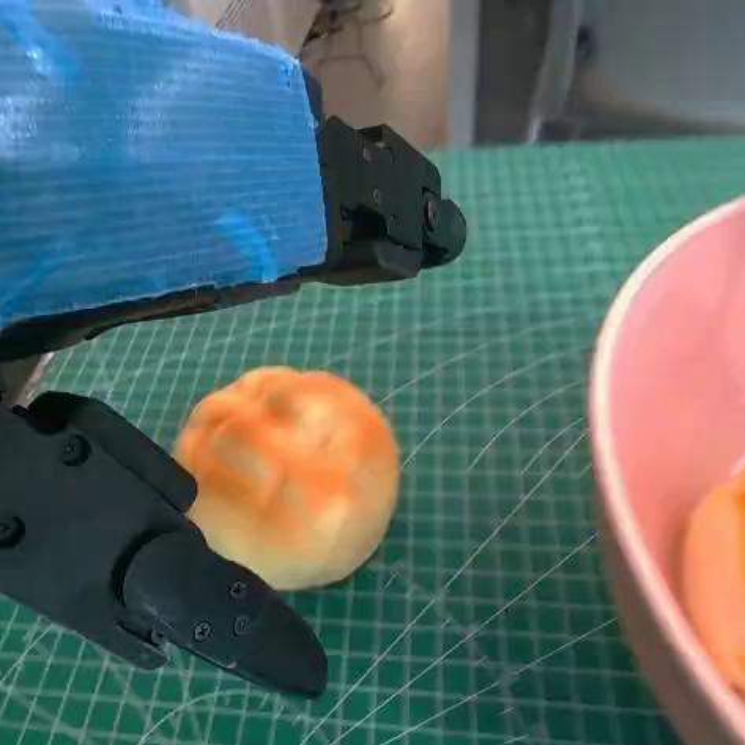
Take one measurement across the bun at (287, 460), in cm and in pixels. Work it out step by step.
Actual span ≈ 7.0 cm
Edge pixels: (287, 367), (287, 589)
Span in pixels = 589 − 367 = 222 px
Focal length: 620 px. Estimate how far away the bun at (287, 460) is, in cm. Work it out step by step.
Depth = focal length × actual span ÷ span in pixels = 620 × 7.0 ÷ 222 = 19.5 cm
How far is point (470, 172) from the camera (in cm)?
36.0
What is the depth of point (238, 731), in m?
0.18
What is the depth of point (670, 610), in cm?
9.8
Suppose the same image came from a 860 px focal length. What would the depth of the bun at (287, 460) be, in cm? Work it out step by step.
Depth = focal length × actual span ÷ span in pixels = 860 × 7.0 ÷ 222 = 27.1 cm
